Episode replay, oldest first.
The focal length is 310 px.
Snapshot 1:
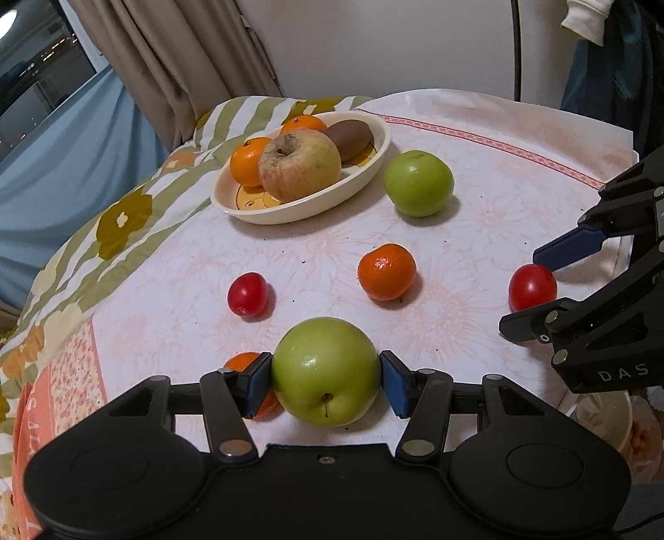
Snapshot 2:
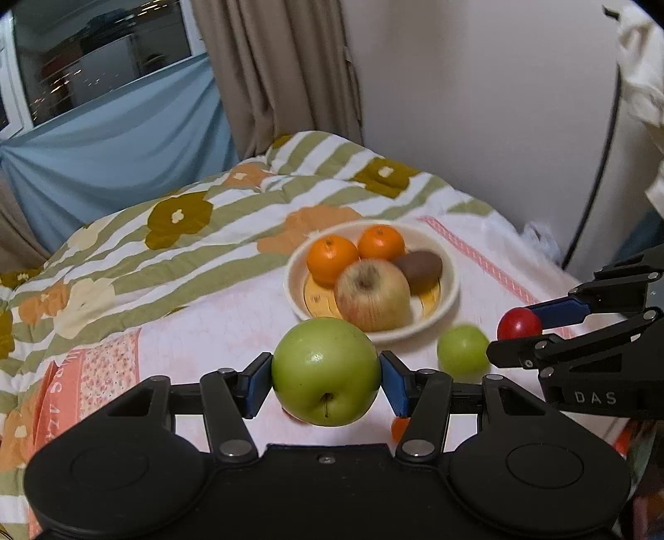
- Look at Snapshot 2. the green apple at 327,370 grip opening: 5 cm
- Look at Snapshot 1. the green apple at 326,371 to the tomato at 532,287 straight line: 12 cm
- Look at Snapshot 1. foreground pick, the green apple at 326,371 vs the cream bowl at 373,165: the green apple
